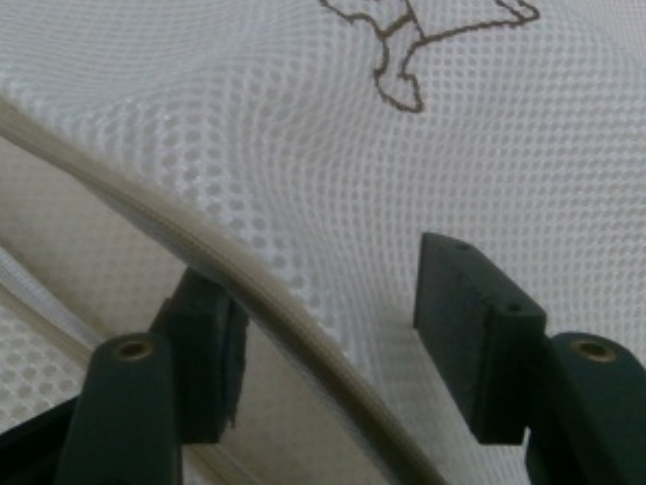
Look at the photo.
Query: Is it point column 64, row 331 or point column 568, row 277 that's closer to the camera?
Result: Point column 64, row 331
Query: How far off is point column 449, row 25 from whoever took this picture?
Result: 0.181 m
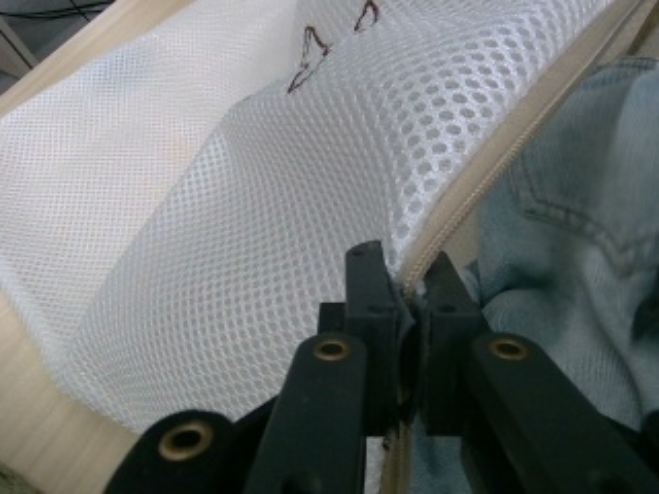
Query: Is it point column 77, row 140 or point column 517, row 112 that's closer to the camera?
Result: Point column 517, row 112
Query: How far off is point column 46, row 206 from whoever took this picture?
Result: 0.301 m
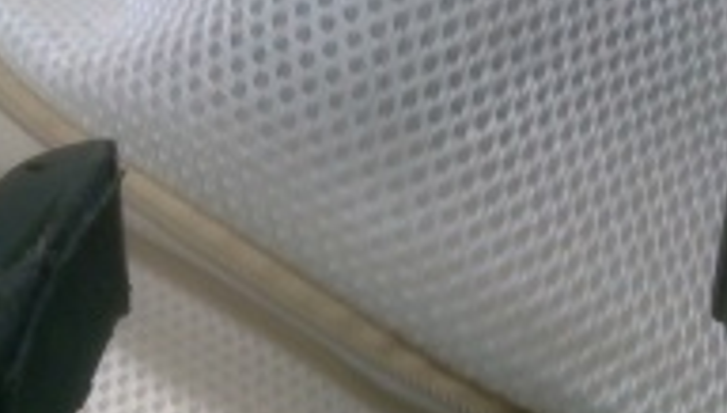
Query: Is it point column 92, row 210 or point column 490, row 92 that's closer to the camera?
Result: Point column 92, row 210
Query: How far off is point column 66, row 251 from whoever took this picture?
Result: 0.079 m
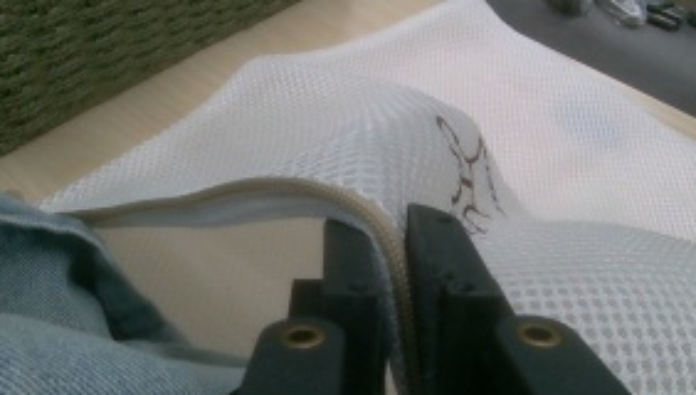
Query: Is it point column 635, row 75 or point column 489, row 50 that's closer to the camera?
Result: Point column 489, row 50
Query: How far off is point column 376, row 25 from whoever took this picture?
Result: 0.430 m
